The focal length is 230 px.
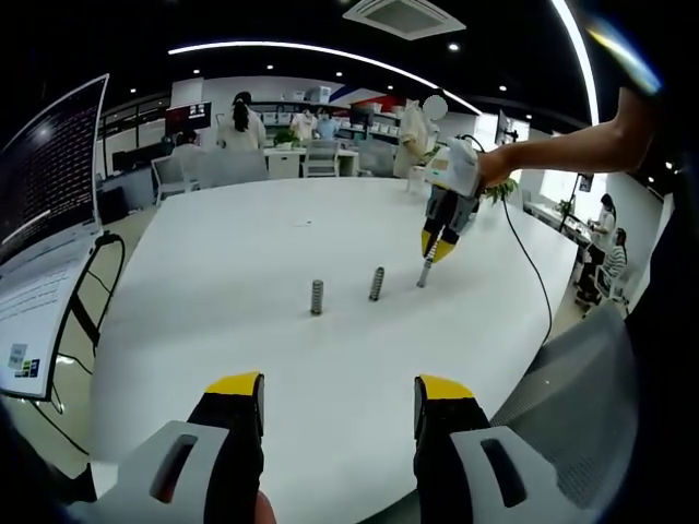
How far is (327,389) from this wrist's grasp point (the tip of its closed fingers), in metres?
0.14

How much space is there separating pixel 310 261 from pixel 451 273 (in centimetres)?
30.3

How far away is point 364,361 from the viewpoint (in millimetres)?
269

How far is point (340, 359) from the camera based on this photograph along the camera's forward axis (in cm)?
26.9

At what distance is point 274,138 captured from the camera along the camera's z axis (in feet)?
10.34

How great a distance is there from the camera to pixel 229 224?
57.6 cm

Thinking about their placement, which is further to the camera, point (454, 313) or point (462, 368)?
point (454, 313)

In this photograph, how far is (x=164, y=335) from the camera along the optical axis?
248mm

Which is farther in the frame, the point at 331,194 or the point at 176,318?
the point at 331,194

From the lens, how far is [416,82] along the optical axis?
417.6 cm

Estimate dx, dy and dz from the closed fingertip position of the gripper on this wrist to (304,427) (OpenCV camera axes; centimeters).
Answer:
(-4.3, 9.6, 7.5)

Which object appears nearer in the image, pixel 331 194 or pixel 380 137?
pixel 331 194

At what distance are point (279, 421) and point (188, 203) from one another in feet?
2.86

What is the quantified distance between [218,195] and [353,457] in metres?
0.96

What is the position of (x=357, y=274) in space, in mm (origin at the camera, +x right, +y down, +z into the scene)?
(25, 4, 428)

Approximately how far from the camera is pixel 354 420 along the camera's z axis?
20.2 centimetres

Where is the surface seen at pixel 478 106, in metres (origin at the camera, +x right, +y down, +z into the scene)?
(3.542, -4.353, 4.101)

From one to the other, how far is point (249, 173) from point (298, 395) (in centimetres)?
132.0

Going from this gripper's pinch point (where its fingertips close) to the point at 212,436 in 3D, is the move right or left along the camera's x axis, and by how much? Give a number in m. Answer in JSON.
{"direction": "left", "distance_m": 0.045}

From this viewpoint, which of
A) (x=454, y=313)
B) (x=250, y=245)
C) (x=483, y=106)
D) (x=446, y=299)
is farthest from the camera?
(x=483, y=106)

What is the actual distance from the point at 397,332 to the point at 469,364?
4.60 inches

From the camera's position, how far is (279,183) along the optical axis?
39.69 inches

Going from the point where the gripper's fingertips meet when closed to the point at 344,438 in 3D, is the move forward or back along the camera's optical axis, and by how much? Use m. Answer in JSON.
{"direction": "forward", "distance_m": 0.069}

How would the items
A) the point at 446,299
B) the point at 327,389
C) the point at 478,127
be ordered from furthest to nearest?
the point at 478,127 > the point at 446,299 > the point at 327,389

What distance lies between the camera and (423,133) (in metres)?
1.46

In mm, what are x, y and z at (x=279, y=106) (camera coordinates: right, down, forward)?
(-1523, -3892, 4245)

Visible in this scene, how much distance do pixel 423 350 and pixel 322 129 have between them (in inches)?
197.59
